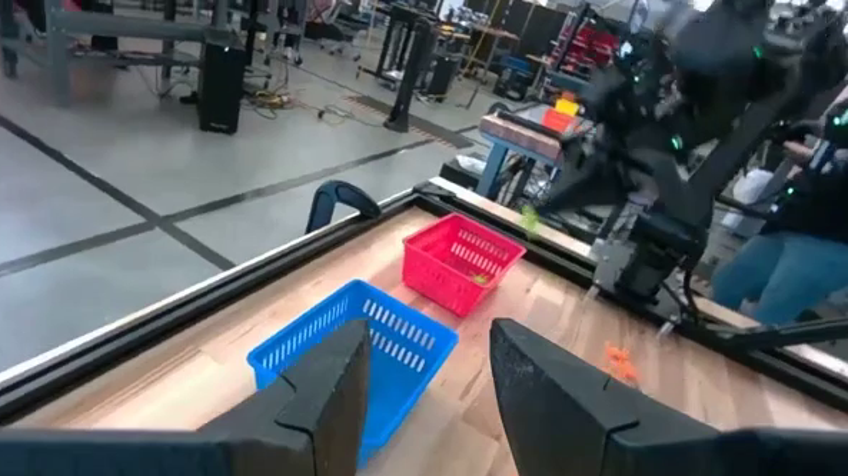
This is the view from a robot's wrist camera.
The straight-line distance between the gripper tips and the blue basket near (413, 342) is 32 cm.
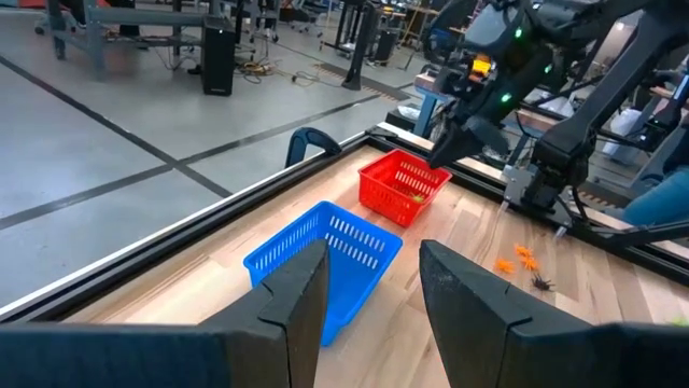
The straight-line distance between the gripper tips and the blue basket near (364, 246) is 32 cm.
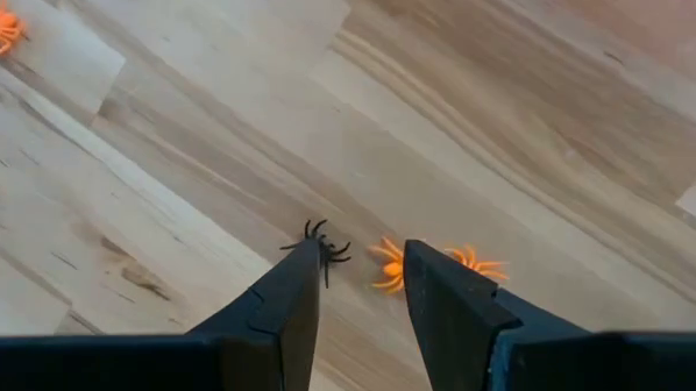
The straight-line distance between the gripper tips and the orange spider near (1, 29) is 24 cm.
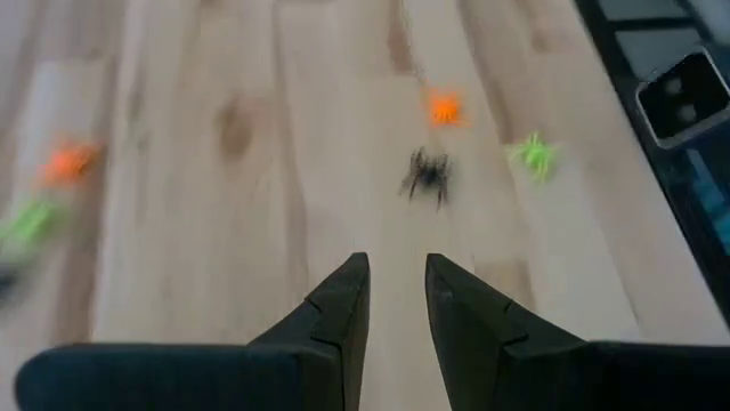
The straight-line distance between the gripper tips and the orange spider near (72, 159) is 19 cm.
